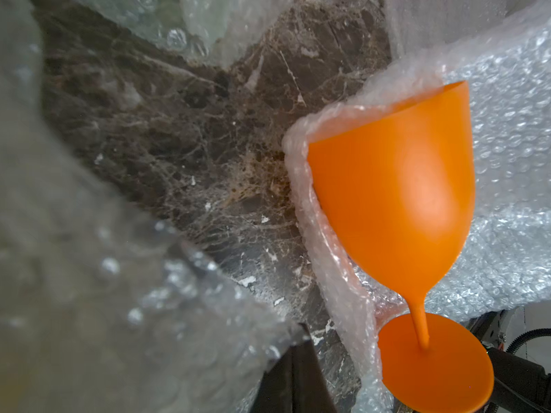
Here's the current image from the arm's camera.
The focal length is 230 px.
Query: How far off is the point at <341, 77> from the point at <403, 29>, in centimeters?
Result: 11.1
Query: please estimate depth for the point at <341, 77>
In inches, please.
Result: 6.8
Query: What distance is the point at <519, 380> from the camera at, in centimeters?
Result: 25.5
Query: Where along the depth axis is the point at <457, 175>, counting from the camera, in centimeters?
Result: 9.2
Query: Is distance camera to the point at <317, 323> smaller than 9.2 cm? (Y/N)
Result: N
